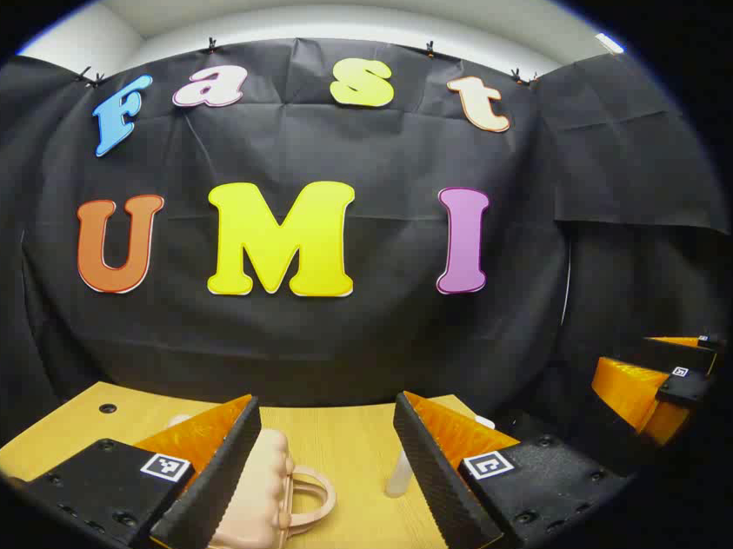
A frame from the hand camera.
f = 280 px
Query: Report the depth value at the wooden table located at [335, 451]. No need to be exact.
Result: 18in
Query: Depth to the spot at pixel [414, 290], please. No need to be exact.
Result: 26in
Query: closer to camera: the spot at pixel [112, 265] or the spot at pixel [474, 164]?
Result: the spot at pixel [112, 265]
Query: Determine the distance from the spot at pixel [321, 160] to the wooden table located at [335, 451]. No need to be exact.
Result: 29in
